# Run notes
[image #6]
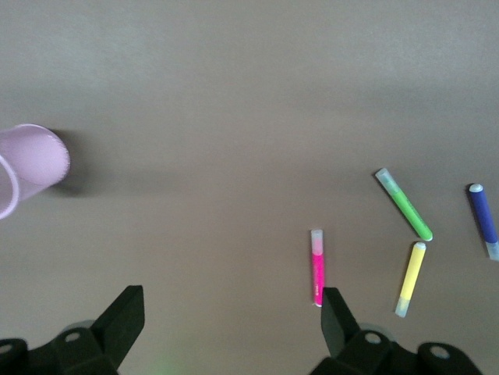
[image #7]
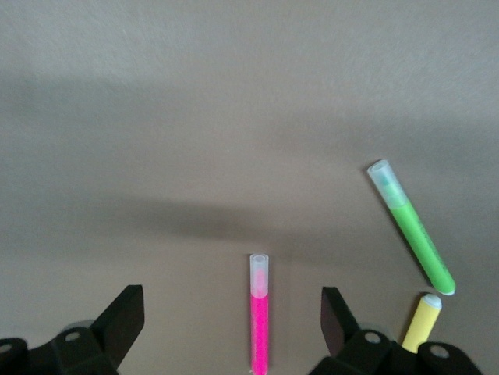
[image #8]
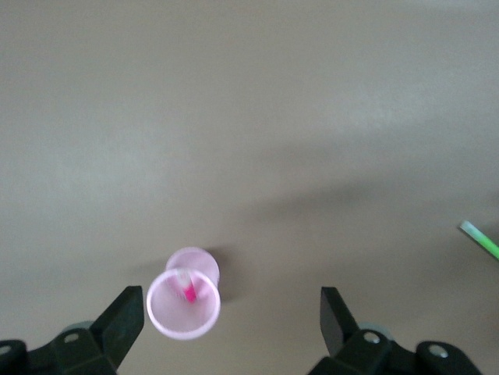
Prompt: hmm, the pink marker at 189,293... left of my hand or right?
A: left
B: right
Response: A

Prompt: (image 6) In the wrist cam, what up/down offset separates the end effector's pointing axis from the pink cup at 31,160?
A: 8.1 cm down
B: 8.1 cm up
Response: B

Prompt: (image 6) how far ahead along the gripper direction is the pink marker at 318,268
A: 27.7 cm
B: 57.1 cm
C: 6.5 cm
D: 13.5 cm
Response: A

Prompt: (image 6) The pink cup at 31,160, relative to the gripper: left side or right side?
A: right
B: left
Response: B

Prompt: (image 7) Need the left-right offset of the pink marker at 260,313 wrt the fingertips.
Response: 1.7 cm right

